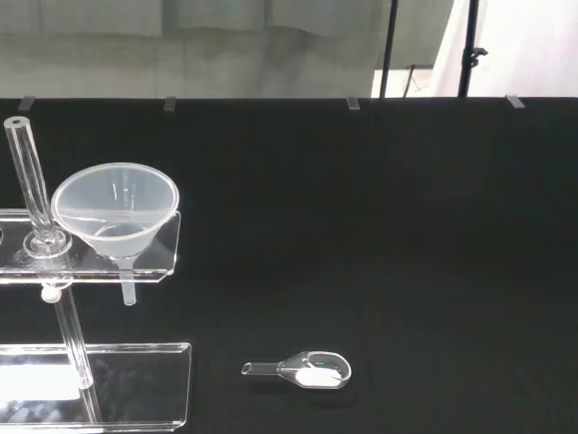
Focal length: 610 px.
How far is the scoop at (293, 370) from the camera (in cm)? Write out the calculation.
True span ≈ 10.8 cm
Edge pixels: (241, 370), (351, 370)
Span in pixels = 351 − 241 = 110 px
Distance = focal length × true span ÷ span in pixels = 610 × 10.8 ÷ 110 = 59.9 cm
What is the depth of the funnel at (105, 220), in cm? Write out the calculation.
True span ≈ 7.9 cm
Edge pixels: (52, 197), (151, 241)
Span in pixels = √((151 − 52)² + (241 − 197)²) = 108 px
Distance = focal length × true span ÷ span in pixels = 610 × 7.9 ÷ 108 = 44.6 cm
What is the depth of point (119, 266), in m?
0.450
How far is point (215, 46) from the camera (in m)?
1.126
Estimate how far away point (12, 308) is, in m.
0.661
